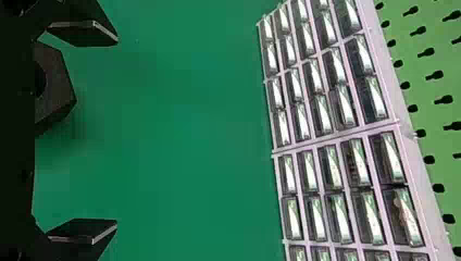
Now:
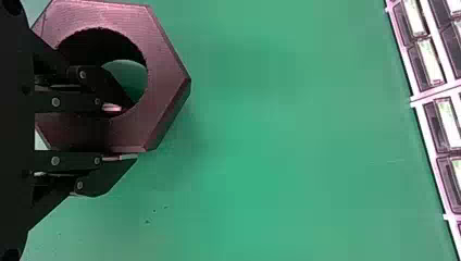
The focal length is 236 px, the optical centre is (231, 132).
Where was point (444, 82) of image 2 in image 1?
[289, 143]
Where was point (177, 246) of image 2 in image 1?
out of view
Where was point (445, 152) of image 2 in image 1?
[286, 194]
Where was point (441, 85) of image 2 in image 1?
[288, 145]
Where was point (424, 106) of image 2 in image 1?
[279, 158]
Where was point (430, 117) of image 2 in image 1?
[281, 167]
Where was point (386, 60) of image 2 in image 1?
[258, 121]
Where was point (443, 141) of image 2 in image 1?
[285, 186]
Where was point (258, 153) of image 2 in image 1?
[137, 191]
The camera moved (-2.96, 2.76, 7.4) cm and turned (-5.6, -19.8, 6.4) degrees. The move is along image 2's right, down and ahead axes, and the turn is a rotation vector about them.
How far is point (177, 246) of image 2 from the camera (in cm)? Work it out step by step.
Same point in image 1: out of view, so can't triangulate
Depth ≈ 18.1 cm
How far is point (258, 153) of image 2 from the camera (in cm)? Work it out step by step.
Same point in image 1: (137, 191)
Lens distortion: small
Corrected for the turn = (137, 191) rotated by (5.6, 19.8, -6.4) degrees = (229, 169)
Shift in x = 229 − 258 = -29 px
Pixels from centre = 229 − 231 = -2 px
Depth = (focal length × move right − pixels from centre × move ahead) / shift = (236 × (-2.96) − (-2) × 7.4) / (-29) = (-698.56 − (-14.8)) / (-29) = -683.76 / (-29) = 23.6 cm
